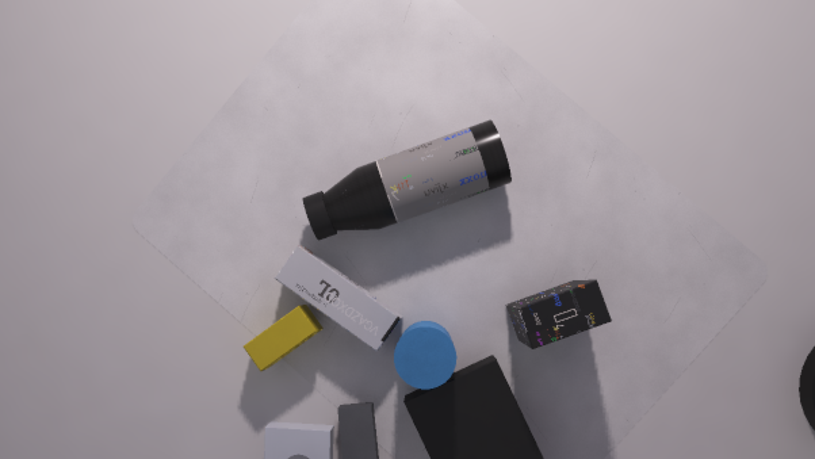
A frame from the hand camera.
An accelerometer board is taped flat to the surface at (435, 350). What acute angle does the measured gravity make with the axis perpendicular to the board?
about 0 degrees

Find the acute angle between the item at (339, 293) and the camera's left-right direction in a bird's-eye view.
about 35 degrees

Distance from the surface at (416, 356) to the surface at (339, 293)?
about 7.4cm

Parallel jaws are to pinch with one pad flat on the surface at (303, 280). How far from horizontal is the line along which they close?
about 90 degrees

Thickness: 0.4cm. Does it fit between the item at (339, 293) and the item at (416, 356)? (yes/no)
yes

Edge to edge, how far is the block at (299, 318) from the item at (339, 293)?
about 0.5cm

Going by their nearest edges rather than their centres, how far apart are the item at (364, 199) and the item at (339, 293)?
about 1.0cm

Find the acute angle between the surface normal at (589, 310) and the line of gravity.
about 0 degrees

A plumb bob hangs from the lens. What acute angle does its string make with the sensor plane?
about 86 degrees

